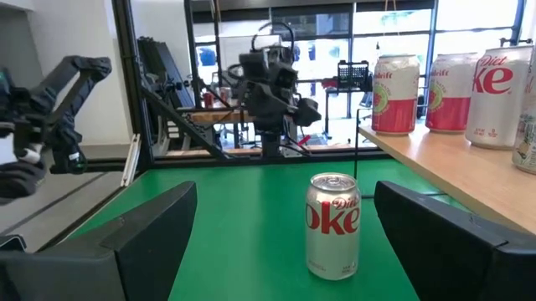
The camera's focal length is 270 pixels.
For the jaws to reach the red-and-white can at <333, 197>, they need to travel 6.6 centimeters right, 10.4 centimeters down and 17.6 centimeters forward.
The fingertips will meet the pink-labelled can at <395, 82> after a gripper-frame move of 18.6 centimeters right, 0.7 centimeters up and 33.0 centimeters forward.
The Euclidean distance from the gripper fingertips to the tall white can at <523, 155> is 29.1 centimeters.
